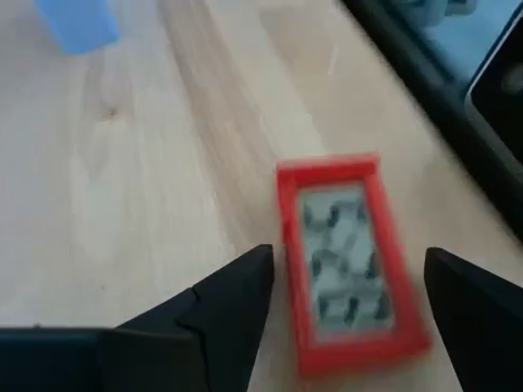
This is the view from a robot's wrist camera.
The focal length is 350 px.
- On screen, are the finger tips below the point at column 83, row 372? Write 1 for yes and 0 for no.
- 0
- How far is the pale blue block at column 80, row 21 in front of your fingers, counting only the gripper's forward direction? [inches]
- ~3 in
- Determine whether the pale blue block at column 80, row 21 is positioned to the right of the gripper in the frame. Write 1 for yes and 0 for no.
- 0
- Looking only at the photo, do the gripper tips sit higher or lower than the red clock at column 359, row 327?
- higher
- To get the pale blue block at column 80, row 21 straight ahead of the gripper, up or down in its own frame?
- up
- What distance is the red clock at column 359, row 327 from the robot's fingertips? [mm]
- ~22 mm
